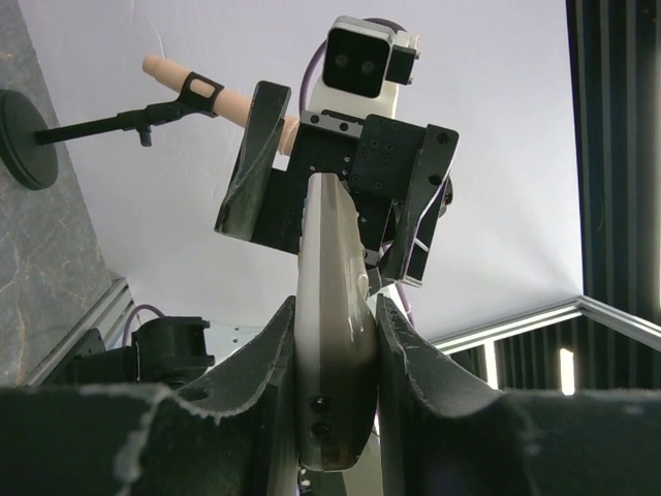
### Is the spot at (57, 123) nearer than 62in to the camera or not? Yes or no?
yes

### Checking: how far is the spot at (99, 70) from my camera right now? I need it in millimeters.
721

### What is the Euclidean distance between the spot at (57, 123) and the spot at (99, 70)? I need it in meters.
0.116

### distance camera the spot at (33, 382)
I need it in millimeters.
444

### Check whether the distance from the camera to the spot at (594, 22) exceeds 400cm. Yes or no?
no

